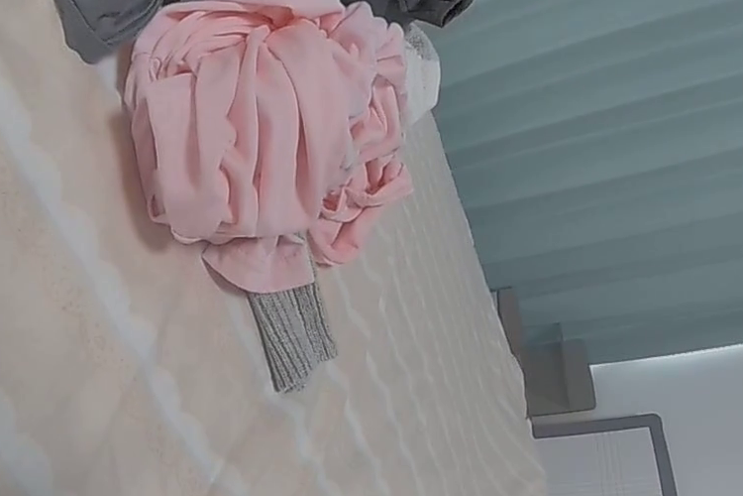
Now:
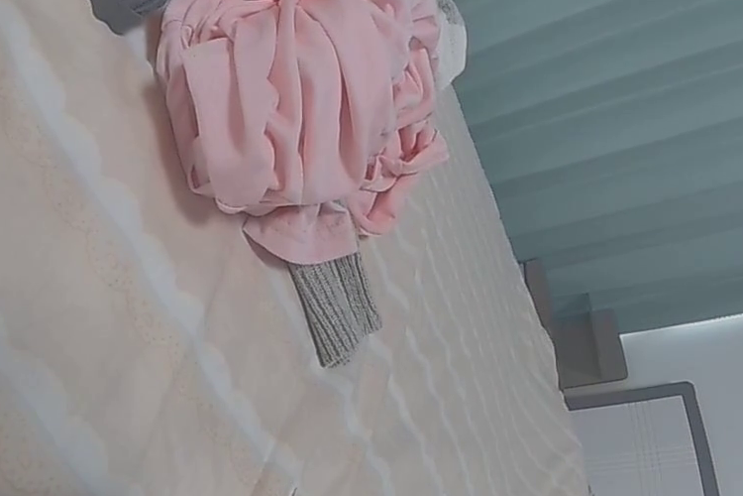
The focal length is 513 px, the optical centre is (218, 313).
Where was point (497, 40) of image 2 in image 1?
[476, 72]
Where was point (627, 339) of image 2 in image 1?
[597, 370]
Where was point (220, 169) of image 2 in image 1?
[175, 201]
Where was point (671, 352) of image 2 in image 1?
[640, 384]
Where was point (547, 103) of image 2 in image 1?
[525, 135]
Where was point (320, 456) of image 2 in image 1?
[269, 479]
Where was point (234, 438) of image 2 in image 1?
[181, 459]
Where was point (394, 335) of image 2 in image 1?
[353, 362]
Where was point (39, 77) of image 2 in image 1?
[6, 106]
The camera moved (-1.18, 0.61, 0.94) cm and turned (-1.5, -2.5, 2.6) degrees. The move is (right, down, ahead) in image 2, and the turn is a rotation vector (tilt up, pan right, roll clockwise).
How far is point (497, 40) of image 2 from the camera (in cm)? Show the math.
Same point in image 1: (476, 72)
Lens distortion: too large to triangulate
Depth by eye ≈ 118.2 cm
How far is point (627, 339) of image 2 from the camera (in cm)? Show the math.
Same point in image 1: (597, 370)
Lens distortion: too large to triangulate
Depth by eye ≈ 152.2 cm
